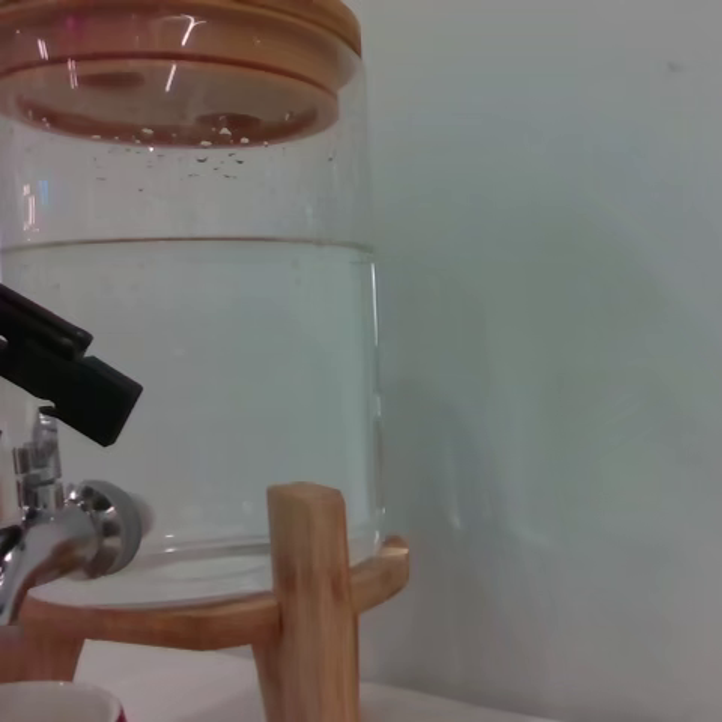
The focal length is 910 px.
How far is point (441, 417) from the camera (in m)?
0.494
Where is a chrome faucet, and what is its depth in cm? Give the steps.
Location: (84, 527)
Edges: (21, 516), (139, 516)
Span in pixels = 139 - 21 = 118 px
True span ≈ 3.7 cm
Depth = focal length * true span / span in pixels = 910 * 3.7 / 118 = 28.5 cm
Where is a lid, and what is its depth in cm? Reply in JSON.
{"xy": [115, 71], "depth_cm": 31.1}
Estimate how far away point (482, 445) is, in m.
0.482
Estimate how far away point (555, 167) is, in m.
0.449
